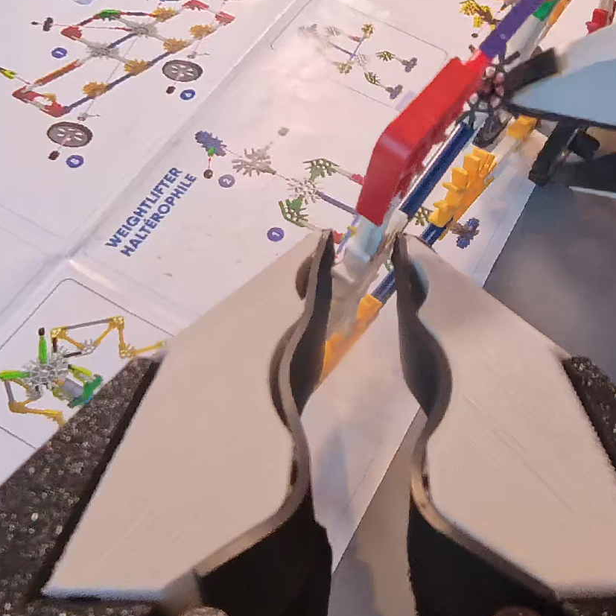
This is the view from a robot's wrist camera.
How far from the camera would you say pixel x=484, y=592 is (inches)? 2.7 inches.
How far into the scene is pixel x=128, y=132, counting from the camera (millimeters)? 266 millimeters.
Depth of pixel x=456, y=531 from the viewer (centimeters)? 6.8 centimeters.
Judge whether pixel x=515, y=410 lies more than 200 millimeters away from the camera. No.
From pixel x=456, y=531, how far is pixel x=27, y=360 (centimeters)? 19.2 centimeters.
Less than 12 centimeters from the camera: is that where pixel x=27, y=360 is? No.
